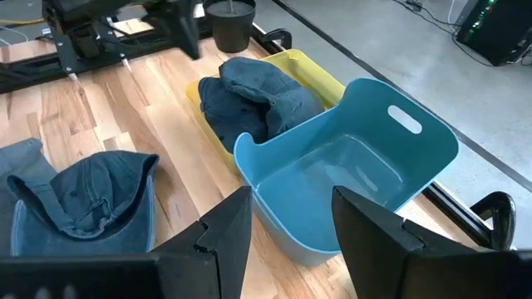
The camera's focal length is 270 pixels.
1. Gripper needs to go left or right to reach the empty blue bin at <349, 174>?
Right
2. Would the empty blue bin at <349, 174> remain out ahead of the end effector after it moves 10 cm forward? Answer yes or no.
Yes
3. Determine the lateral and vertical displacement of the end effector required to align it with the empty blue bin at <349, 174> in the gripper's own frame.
11.9 cm to the right and 14.2 cm down
